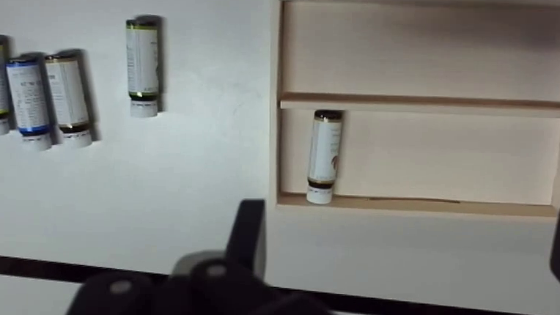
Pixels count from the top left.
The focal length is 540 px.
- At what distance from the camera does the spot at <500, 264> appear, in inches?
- Estimated at 19.2 in.
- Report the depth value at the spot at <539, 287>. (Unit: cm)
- 49.0 cm or so.
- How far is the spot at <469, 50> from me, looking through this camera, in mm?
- 438 mm or so.
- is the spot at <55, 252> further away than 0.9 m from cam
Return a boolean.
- False
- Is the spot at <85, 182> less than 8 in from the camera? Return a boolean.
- False
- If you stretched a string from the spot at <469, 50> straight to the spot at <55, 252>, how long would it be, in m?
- It's about 0.412 m.
